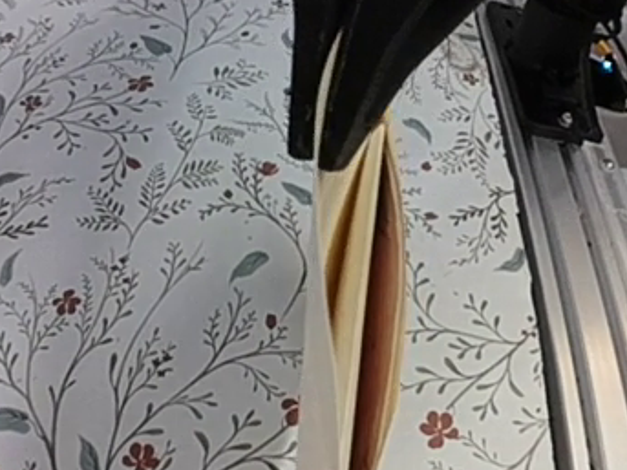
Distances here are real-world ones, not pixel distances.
Point (585,406) lies at a distance from point (267,156) of about 231 millimeters.
Of point (253,172) and point (28,331), the one with the larger depth is point (253,172).
The Euclidean distance from point (28,331) to point (622,165) measures 411 millimeters.
The segment joining point (406,99) and point (443,434) has a length of 252 millimeters.
